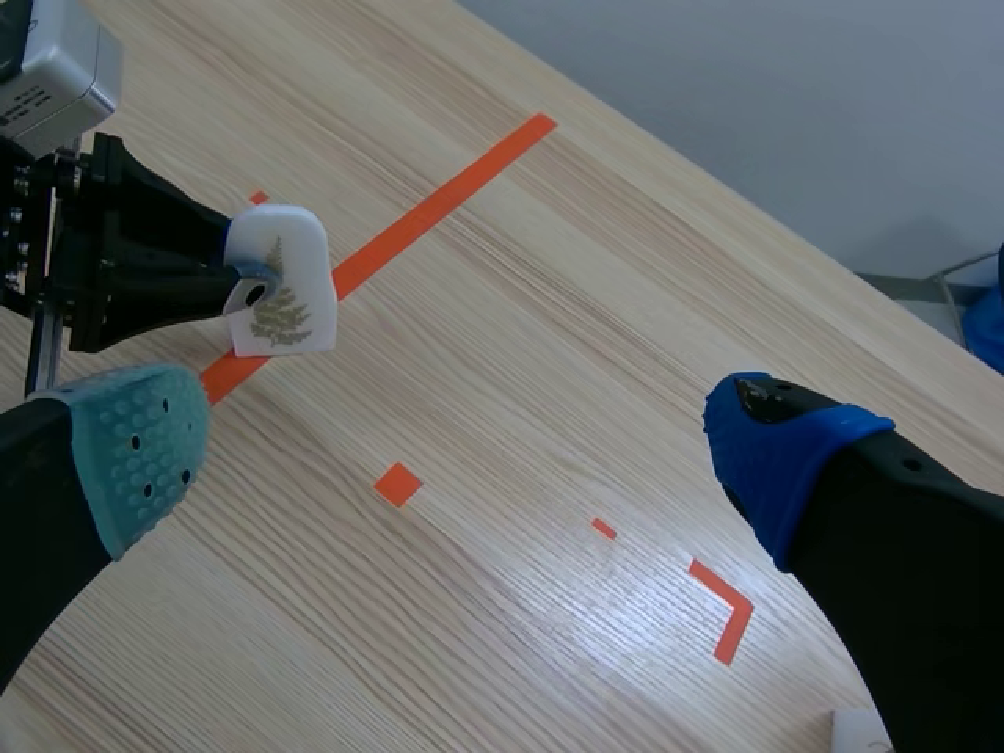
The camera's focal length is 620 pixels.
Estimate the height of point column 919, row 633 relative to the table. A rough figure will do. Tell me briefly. It's 0.27 meters up.
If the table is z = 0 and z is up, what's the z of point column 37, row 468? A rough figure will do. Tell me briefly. Its height is 0.25 meters.
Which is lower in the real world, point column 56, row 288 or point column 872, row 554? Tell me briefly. It's point column 56, row 288.
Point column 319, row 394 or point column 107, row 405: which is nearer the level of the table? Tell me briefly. Point column 319, row 394 is lower.
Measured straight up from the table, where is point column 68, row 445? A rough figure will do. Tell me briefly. Its height is 0.25 meters.
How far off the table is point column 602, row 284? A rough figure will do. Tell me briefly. It's 0.00 meters up.
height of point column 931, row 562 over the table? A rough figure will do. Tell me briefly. It's 0.27 meters up.
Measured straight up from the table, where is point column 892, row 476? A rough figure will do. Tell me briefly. Its height is 0.27 meters.
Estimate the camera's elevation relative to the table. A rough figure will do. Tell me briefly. It's 0.33 meters up.
